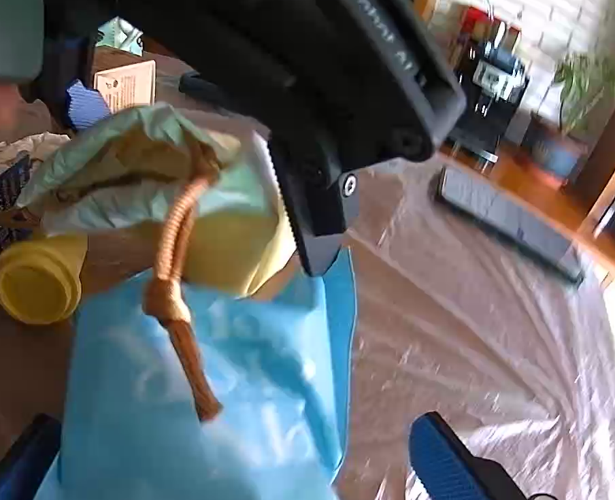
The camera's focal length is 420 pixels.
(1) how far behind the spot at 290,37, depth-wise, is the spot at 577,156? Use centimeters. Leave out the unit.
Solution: 115
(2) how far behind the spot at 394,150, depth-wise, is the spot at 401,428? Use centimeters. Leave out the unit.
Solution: 7
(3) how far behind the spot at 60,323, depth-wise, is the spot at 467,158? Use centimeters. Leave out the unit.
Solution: 105
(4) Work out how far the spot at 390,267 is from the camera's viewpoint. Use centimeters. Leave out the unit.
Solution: 22
